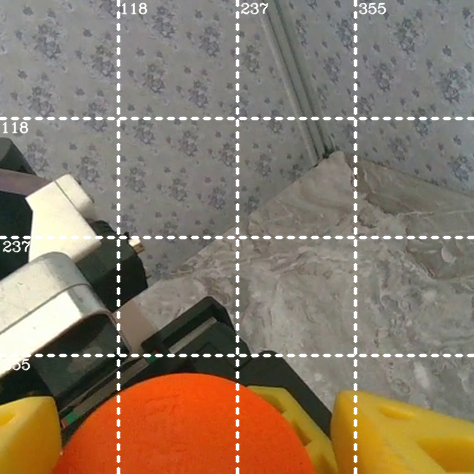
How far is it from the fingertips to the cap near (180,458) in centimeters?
1.6 centimetres.
